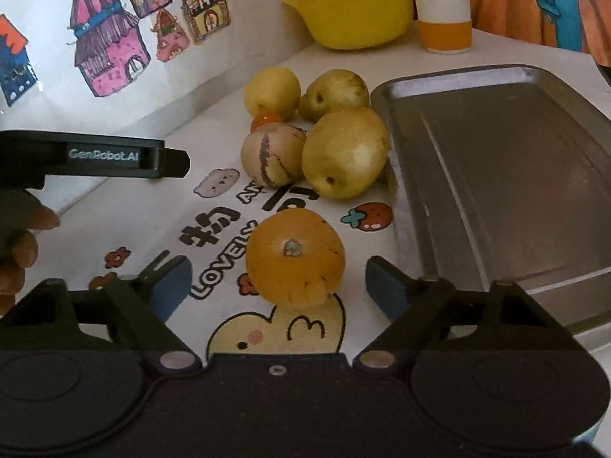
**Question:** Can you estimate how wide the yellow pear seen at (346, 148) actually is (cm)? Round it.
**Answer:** Approximately 5 centimeters.

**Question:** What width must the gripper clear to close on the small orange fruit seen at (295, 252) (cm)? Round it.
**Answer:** Approximately 4 centimeters.

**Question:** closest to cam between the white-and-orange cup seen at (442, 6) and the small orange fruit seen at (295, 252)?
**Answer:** The small orange fruit.

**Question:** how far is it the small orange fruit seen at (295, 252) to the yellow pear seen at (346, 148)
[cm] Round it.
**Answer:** Approximately 9 centimeters.

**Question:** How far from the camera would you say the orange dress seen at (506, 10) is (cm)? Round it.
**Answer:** Approximately 56 centimeters.

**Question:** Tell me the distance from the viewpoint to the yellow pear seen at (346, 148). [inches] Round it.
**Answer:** Approximately 8 inches.

